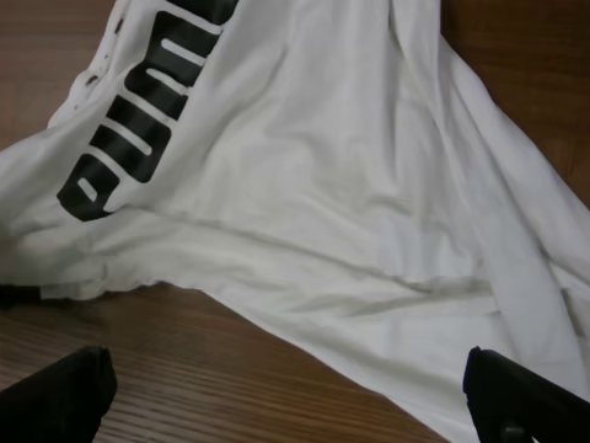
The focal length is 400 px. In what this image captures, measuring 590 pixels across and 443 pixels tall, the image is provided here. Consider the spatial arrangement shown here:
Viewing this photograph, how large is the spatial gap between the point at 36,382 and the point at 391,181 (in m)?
0.28

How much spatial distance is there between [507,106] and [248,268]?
240mm

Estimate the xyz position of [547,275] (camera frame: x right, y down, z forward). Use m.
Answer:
(0.189, 0.040, 0.298)

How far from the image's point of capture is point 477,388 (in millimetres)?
91

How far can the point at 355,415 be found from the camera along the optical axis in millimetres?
319

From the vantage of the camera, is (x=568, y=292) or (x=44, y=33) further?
(x=44, y=33)

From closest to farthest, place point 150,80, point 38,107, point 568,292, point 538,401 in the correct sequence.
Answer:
1. point 538,401
2. point 568,292
3. point 150,80
4. point 38,107

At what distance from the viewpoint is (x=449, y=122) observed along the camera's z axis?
0.31 meters

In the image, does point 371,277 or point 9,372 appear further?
point 9,372

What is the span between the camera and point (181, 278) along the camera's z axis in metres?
0.34

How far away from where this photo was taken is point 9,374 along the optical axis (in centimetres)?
36.8

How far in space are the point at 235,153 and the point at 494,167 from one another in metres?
0.21

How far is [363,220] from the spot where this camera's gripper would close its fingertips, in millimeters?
235

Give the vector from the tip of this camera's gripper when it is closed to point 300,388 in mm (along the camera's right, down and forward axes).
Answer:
(6, 102, 231)

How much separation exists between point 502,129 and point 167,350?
0.33 meters

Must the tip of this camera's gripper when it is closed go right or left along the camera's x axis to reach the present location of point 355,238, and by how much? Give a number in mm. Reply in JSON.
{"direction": "right", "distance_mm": 50}

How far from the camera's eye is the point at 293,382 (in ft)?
1.07

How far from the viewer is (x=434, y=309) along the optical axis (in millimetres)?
310

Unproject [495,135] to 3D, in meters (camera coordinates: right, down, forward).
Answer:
(0.154, -0.065, 0.305)

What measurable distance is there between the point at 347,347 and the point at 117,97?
27.7 centimetres

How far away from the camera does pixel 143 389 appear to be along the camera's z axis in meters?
0.35

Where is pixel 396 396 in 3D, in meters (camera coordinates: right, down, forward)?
(0.079, 0.137, 0.312)

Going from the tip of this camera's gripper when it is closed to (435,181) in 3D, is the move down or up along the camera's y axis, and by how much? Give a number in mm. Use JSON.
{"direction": "up", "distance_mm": 66}

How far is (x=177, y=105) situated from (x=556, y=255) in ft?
1.05

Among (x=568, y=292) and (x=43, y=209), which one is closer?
(x=568, y=292)

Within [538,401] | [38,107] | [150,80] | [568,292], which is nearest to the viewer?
[538,401]

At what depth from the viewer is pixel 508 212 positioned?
0.996 ft
